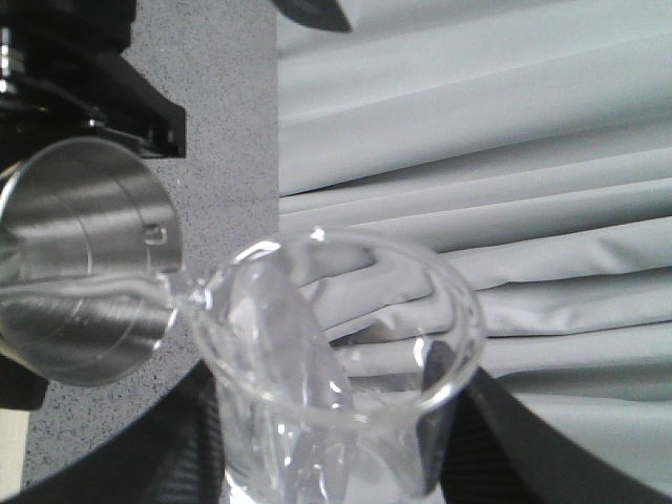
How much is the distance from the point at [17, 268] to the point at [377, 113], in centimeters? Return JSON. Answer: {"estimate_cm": 54.5}
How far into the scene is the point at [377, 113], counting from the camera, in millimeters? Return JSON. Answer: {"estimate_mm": 609}
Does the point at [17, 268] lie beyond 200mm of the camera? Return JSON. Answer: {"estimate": false}
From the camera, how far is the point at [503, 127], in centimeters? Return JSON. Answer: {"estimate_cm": 56.1}
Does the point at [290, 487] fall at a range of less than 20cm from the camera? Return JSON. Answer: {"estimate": true}
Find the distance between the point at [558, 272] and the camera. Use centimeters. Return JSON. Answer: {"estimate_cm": 48.7}
